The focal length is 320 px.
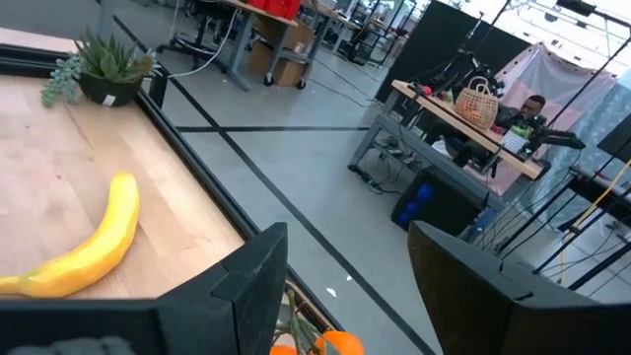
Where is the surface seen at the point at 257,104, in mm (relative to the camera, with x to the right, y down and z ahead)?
(-565, -714, 3030)

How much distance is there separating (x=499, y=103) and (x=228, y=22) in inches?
99.17

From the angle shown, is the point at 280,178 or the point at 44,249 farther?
the point at 280,178

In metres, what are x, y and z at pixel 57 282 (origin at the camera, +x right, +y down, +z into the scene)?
(-0.232, 0.093, 0.281)

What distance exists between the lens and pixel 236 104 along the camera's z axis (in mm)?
2816

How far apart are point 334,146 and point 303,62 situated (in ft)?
3.944

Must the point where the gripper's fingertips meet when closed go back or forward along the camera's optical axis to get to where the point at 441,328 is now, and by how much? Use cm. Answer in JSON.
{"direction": "back", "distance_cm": 2.5}

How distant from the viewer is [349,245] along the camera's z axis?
1968 millimetres

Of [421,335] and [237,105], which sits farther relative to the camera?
[237,105]

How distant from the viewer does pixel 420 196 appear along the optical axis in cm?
232.4

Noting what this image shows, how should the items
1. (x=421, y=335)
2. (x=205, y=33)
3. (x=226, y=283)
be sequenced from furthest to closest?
(x=205, y=33) → (x=421, y=335) → (x=226, y=283)

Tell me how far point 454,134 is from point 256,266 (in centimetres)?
275.9

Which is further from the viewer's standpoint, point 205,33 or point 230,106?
point 205,33

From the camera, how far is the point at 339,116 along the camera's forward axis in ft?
12.432

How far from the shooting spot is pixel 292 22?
2.934 m

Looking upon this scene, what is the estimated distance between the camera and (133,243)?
14.53 inches

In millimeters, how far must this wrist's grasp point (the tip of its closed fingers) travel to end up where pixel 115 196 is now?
361

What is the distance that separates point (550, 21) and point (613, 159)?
1.596m

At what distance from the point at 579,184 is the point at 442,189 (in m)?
0.932

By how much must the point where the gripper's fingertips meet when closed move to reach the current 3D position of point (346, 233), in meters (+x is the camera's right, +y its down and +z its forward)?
(0.180, 0.332, 1.951)

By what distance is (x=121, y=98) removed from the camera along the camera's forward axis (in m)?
0.549

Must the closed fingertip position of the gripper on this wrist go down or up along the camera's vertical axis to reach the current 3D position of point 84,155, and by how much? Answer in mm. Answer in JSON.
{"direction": "up", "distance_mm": 52}

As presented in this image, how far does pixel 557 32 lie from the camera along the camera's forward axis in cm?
282.8

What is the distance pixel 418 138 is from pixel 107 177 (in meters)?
2.404

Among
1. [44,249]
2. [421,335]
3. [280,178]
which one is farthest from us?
[280,178]

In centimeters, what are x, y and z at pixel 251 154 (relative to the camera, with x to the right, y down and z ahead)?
(-46.5, -17.6, 227.3)

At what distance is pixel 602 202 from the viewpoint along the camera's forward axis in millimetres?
2057
